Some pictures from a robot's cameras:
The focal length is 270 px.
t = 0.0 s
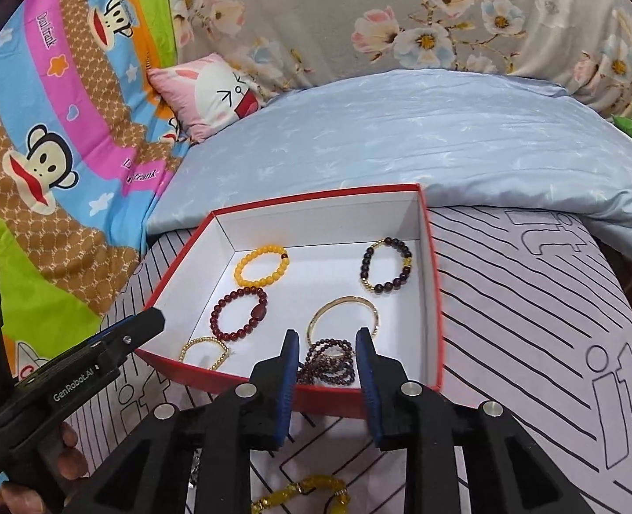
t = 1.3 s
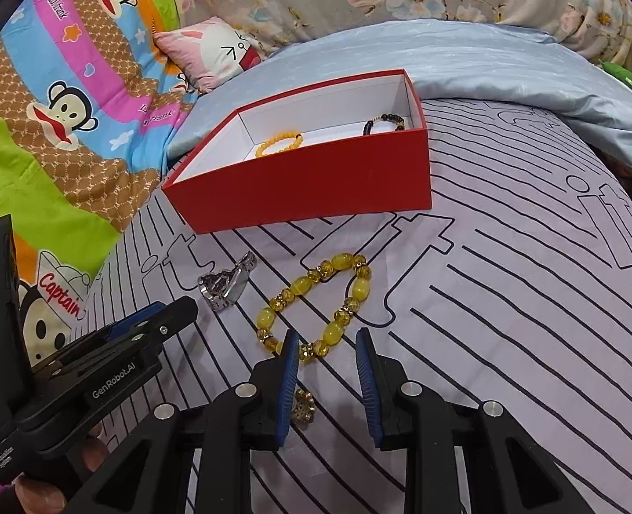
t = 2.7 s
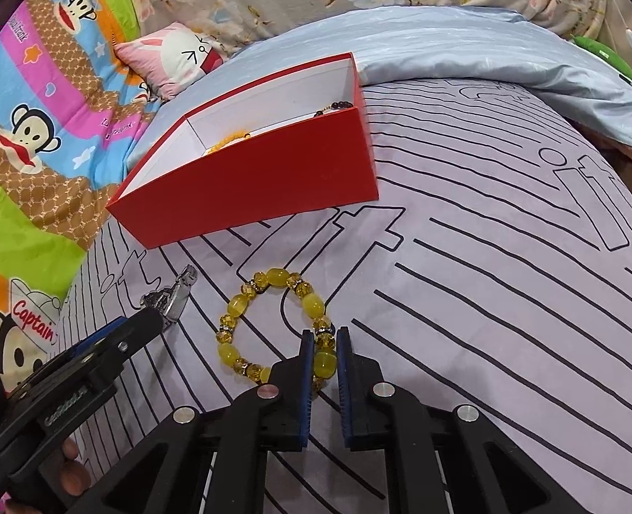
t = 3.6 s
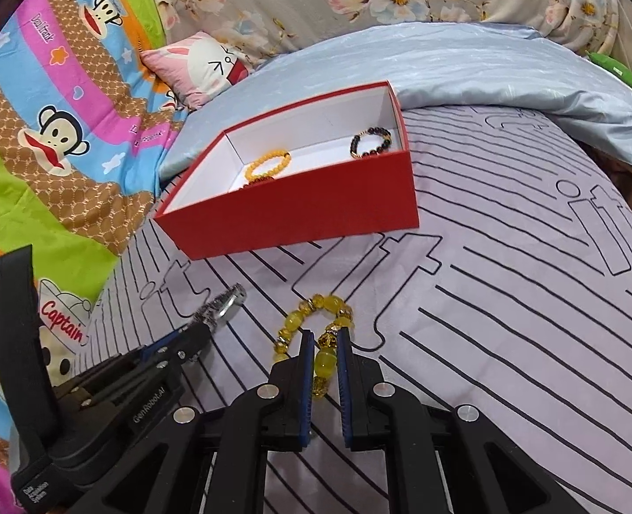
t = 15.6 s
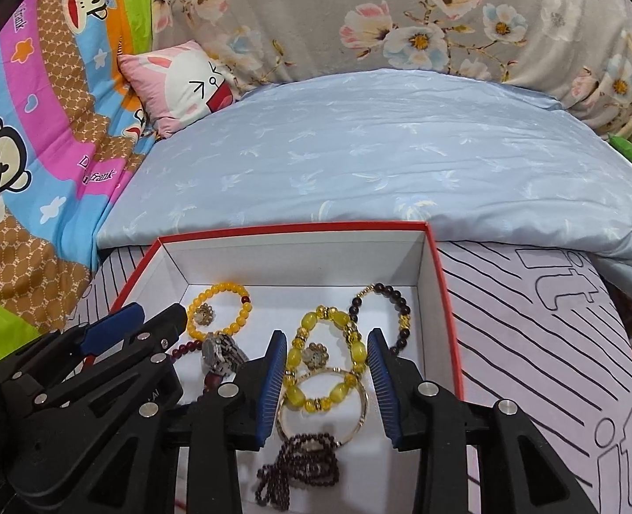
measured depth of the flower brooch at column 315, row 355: 0.179 m
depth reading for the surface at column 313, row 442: 0.132 m
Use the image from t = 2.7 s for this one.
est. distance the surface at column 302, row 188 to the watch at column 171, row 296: 0.117 m
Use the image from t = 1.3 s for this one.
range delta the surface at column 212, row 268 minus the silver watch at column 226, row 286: 0.031 m
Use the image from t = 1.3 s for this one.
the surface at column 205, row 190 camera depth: 0.211 m
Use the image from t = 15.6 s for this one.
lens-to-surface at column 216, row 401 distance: 0.068 m
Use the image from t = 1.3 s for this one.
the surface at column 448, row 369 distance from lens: 0.118 m
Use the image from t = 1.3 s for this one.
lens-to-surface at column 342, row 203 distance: 0.201 m
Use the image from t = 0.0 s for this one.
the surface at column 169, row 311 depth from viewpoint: 0.228 m
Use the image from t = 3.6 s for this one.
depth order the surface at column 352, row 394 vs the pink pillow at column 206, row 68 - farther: the pink pillow at column 206, row 68
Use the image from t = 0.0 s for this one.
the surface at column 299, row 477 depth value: 0.135 m
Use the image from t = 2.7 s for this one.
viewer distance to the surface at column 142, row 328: 0.132 m
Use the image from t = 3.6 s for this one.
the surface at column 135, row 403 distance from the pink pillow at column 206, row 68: 1.049 m
